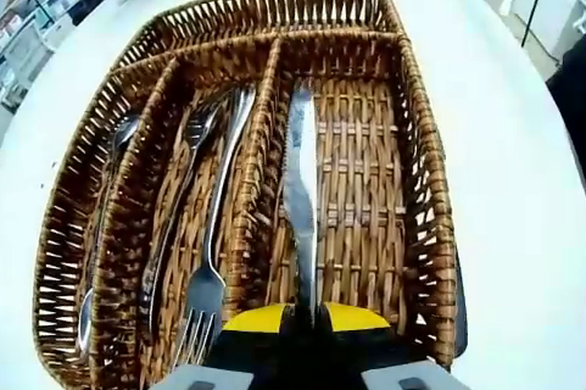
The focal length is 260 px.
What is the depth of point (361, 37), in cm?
14.0
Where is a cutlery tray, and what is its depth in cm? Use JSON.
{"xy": [385, 252], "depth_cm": 13.1}
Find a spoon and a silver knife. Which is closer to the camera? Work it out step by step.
Spoon: at (128, 127), depth ≈ 18.2 cm
Silver knife: at (303, 246), depth ≈ 12.4 cm
Depths: 12.4 < 18.2
Closer to the camera: silver knife
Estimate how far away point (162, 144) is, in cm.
16.5
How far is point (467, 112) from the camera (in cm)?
16.0
